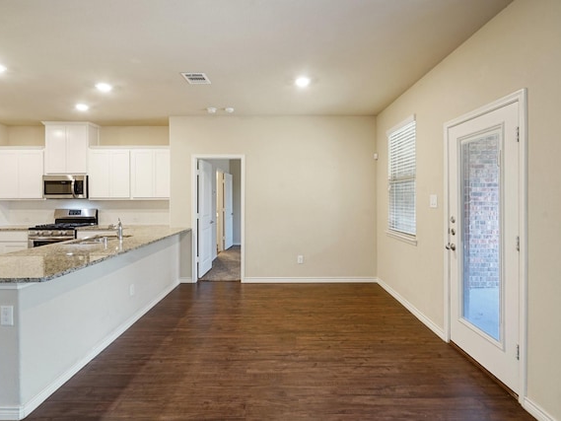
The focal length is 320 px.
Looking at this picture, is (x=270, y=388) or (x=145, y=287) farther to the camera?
(x=145, y=287)

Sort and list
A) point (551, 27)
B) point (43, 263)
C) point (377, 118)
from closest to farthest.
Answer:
point (551, 27), point (43, 263), point (377, 118)

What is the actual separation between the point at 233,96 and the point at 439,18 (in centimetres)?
249

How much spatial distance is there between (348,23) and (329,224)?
3203 mm

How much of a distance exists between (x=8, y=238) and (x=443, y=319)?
20.3ft

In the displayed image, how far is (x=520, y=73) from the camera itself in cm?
216

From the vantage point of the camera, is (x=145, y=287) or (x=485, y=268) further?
(x=145, y=287)

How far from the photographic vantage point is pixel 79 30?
2.53m

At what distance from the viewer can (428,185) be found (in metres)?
3.49

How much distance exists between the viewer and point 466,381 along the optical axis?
2431 millimetres

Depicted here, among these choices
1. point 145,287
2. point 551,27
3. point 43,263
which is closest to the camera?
point 551,27

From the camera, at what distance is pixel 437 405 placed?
2.15 metres

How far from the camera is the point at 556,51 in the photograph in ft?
6.10

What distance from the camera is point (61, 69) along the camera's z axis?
328 cm

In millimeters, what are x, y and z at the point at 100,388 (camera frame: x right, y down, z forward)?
(-1283, 1267, 2285)

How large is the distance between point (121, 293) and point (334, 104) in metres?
3.55

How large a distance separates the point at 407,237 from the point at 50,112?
539cm

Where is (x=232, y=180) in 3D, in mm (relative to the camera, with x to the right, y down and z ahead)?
(-1433, -875, 9570)

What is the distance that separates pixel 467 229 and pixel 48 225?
5975 mm

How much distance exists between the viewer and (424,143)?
11.7ft

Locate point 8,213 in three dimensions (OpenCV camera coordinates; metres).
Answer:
(-4.77, 0.05, 5.61)

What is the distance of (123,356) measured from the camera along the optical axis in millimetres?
2755

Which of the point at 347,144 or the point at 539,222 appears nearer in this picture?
the point at 539,222
